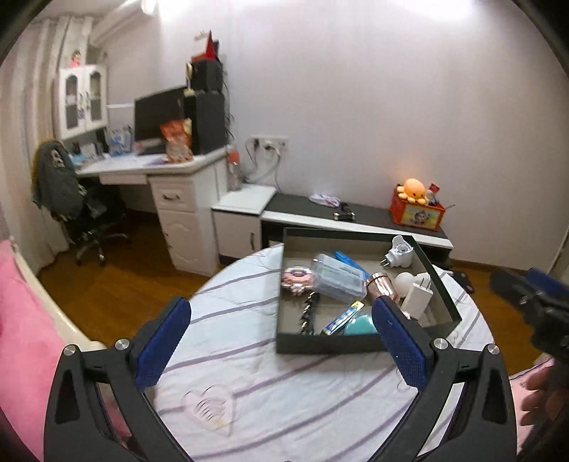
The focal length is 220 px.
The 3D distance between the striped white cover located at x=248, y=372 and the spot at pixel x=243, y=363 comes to 0.016 meters.
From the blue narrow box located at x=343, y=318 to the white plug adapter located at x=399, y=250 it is 0.217 meters.
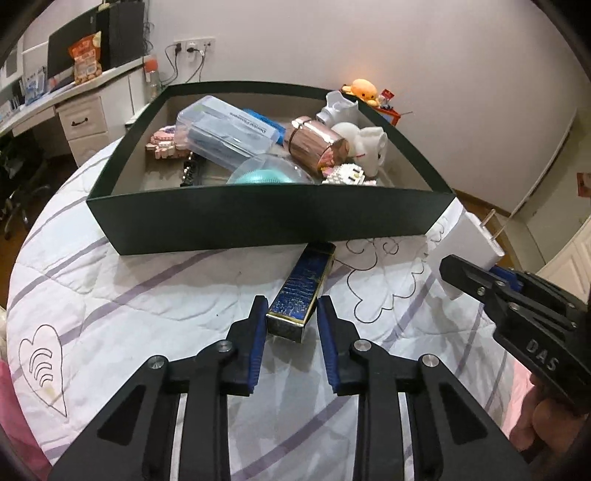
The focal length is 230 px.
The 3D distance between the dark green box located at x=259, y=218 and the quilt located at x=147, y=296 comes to 0.087 meters.
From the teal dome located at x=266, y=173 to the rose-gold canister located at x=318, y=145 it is 0.061 meters.
